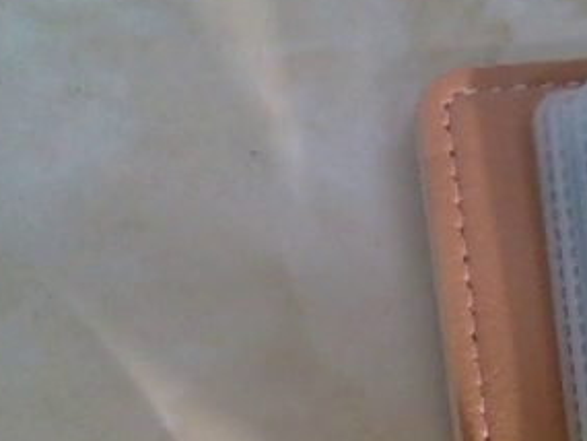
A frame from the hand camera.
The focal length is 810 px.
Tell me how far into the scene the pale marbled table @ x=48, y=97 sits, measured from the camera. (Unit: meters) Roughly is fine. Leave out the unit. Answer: 0.10
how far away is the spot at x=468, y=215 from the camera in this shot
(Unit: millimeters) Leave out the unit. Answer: 94
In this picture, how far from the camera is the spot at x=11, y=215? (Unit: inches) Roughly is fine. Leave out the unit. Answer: 4
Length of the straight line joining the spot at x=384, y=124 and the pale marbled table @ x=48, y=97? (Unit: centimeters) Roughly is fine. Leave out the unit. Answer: 4
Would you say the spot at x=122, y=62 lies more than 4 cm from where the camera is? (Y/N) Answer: Y.
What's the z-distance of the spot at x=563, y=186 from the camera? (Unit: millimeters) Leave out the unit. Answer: 89
